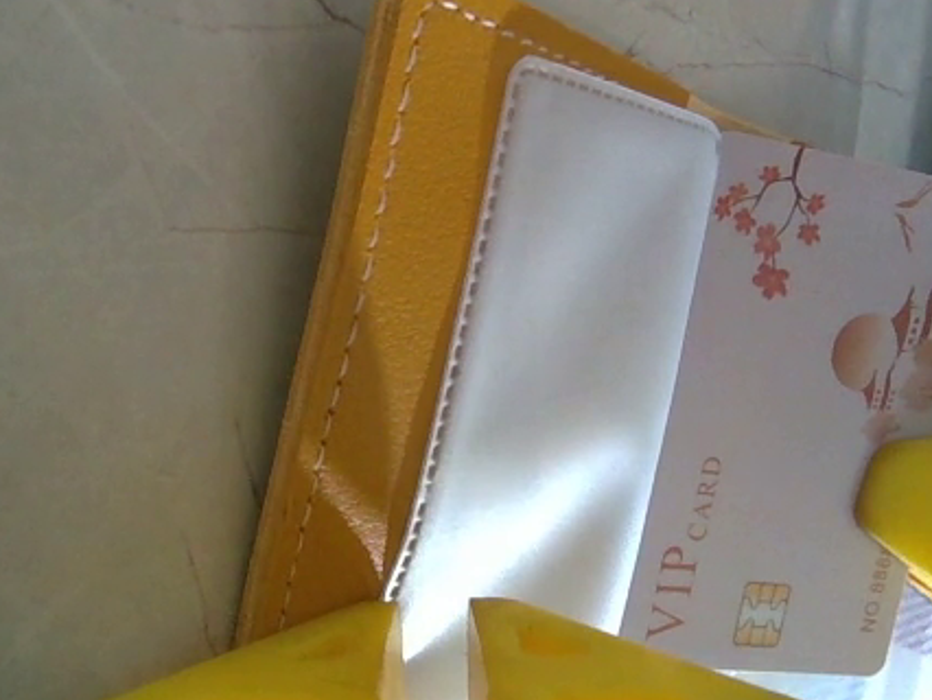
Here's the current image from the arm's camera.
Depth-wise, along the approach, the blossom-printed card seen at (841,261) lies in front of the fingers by 2.1 in.
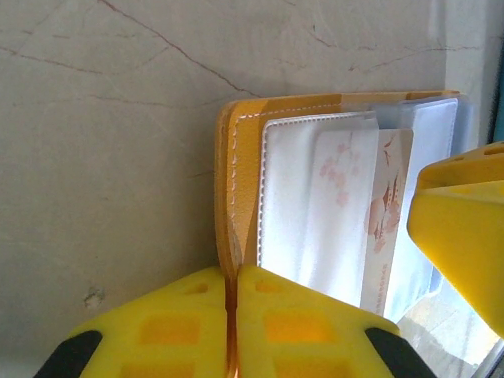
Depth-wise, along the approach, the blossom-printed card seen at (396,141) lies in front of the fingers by 2.1 in.
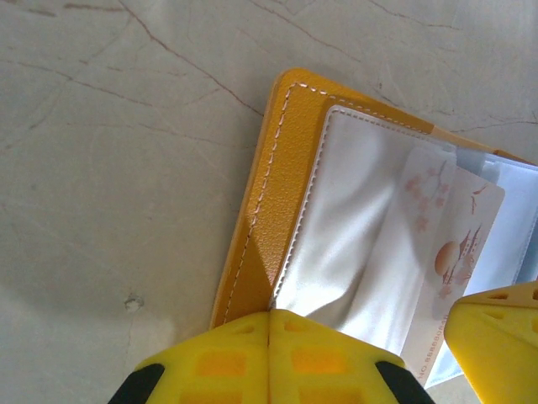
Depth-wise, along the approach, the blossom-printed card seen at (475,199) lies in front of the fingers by 1.4 in.
